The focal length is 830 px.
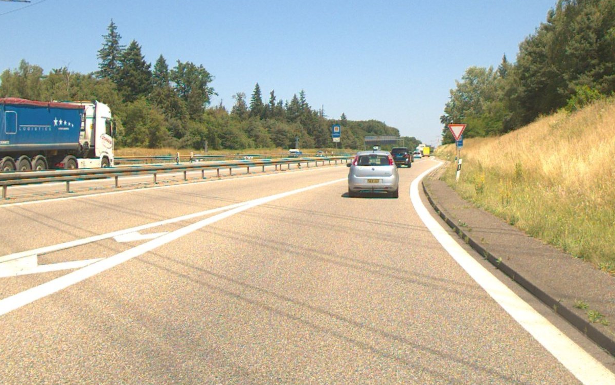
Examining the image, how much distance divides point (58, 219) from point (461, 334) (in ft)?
40.9

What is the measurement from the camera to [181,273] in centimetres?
1029

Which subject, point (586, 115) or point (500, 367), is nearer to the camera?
point (500, 367)

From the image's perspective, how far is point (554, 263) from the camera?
10.6 m

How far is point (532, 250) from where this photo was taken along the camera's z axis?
11.9 metres

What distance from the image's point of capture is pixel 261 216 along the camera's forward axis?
19.0 m

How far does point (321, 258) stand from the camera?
11.9m

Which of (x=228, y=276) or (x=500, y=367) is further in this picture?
(x=228, y=276)

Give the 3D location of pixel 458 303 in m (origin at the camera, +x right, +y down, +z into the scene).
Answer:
(1.55, 1.08, 8.46)

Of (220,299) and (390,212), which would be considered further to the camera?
(390,212)

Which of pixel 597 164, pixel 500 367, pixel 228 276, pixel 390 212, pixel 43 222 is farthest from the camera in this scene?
pixel 390 212

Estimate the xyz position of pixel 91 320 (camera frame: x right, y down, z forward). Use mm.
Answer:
(-1897, 1062, 7382)

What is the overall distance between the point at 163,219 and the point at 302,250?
5.83m

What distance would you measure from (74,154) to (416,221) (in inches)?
1070

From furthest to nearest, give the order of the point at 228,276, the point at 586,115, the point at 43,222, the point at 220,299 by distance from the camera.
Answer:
the point at 586,115, the point at 43,222, the point at 228,276, the point at 220,299

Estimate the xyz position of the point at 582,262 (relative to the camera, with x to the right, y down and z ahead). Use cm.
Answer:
(349, 85, 1045)

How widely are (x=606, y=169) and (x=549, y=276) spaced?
331 inches

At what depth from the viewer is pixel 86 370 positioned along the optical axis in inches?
227

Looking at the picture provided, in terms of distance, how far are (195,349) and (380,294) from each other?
9.97 feet

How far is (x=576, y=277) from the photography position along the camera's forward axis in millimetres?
9449

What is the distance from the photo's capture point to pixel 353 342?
261 inches

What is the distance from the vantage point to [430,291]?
934 cm

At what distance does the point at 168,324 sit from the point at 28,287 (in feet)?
8.64
